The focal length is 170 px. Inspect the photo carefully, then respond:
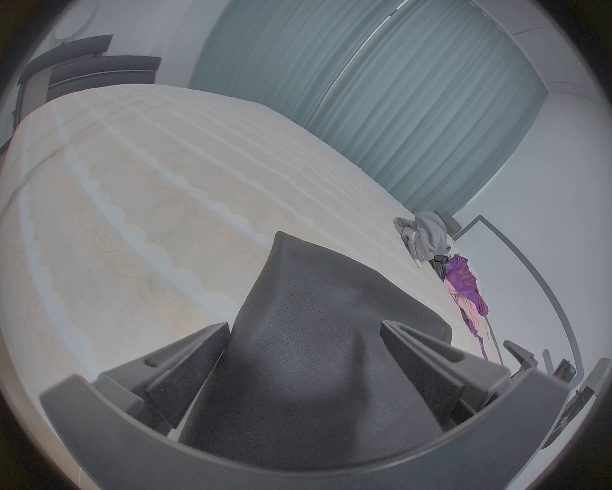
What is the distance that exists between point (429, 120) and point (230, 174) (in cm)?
166.7

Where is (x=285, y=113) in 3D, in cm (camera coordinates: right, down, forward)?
(-18.4, -119.0, 124.7)

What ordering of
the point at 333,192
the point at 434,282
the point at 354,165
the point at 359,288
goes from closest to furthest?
the point at 359,288, the point at 333,192, the point at 434,282, the point at 354,165

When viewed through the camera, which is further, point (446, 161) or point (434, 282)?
point (446, 161)

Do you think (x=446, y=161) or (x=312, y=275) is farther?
(x=446, y=161)

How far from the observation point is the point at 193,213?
0.431ft

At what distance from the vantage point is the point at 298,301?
0.117m

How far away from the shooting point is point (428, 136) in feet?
3.410

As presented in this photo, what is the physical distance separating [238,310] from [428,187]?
1.798 metres

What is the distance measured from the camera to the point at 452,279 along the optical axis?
0.447 m

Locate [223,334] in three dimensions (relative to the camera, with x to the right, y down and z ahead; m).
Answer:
(-0.046, 0.050, 0.081)

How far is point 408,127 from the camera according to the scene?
1.060 meters

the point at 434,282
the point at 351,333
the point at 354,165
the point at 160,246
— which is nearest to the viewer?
the point at 160,246

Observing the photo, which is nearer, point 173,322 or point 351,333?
point 173,322

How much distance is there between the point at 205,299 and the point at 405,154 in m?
1.668

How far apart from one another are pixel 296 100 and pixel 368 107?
0.615 m

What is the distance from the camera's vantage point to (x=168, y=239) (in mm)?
103

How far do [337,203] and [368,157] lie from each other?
4.265 ft

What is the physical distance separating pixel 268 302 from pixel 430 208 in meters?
1.877

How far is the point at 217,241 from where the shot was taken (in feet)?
0.419

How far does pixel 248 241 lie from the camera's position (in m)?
0.146

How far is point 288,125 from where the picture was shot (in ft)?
2.548

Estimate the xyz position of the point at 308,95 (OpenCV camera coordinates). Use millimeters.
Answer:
(28, -1285, 1116)
